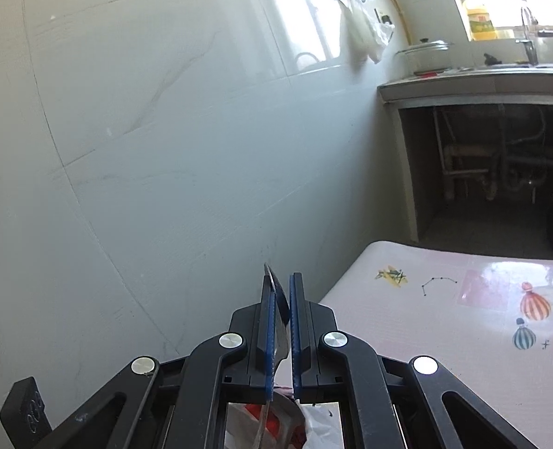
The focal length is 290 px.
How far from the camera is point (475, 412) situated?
0.146ft

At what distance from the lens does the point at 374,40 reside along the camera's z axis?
83.3 centimetres

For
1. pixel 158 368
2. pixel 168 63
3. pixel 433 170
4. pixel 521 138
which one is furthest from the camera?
pixel 433 170

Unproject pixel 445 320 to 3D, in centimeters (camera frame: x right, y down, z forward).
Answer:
(26.7, 15.5, 38.2)

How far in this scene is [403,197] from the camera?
1205 millimetres

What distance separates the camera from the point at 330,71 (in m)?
0.805

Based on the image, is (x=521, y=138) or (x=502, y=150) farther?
(x=502, y=150)

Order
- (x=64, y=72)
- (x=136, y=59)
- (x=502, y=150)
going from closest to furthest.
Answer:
(x=64, y=72) < (x=136, y=59) < (x=502, y=150)

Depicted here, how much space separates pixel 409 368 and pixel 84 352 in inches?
24.65

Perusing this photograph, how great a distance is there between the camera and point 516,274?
380mm

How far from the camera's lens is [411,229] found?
1.279m

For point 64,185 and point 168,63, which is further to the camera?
point 168,63

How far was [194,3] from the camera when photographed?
0.498m

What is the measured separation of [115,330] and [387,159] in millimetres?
1082

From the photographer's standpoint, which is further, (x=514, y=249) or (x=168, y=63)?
(x=514, y=249)

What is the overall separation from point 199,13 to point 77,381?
0.864 metres

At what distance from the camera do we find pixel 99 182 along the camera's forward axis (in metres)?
0.456

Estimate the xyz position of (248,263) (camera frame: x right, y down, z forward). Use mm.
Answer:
(-69, 95, 701)

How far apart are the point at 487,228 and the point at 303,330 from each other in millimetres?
1481

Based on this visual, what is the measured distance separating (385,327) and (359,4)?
1.064m

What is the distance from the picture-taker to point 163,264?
0.560 metres

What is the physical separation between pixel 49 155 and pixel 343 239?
85.9cm

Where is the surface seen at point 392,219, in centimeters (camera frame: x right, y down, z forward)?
(49.7, -2.0, 116.1)
